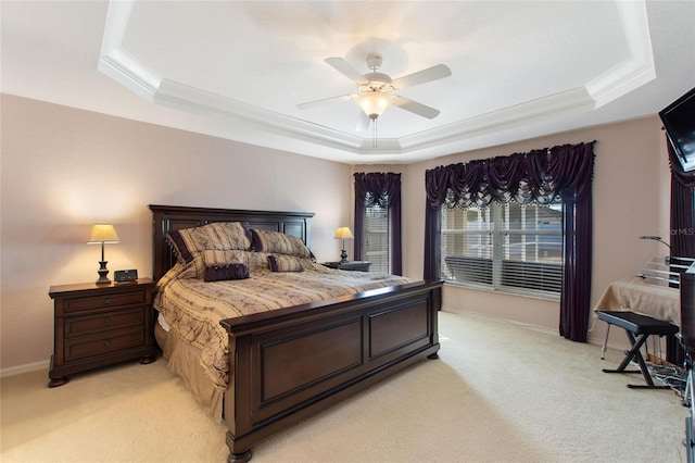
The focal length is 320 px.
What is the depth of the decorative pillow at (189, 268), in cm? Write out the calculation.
Edge pixels: (177, 265), (205, 265)
Physical size ≈ 28.5 cm
Size in pixels = 205 − 177 = 28 px
Distance = focal length × physical size ÷ size in pixels = 320 × 28.5 ÷ 28 = 325.7 cm
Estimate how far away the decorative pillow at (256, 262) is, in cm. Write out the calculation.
Edge pixels: (246, 262), (268, 262)
Physical size ≈ 25.1 cm
Size in pixels = 268 − 246 = 22 px
Distance = focal length × physical size ÷ size in pixels = 320 × 25.1 ÷ 22 = 365.1 cm
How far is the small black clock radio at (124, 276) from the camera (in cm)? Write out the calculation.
Edge pixels: (113, 276), (137, 275)
Physical size ≈ 24.7 cm
Size in pixels = √((137 − 113)² + (276 − 275)²) = 24 px
Distance = focal length × physical size ÷ size in pixels = 320 × 24.7 ÷ 24 = 329.3 cm
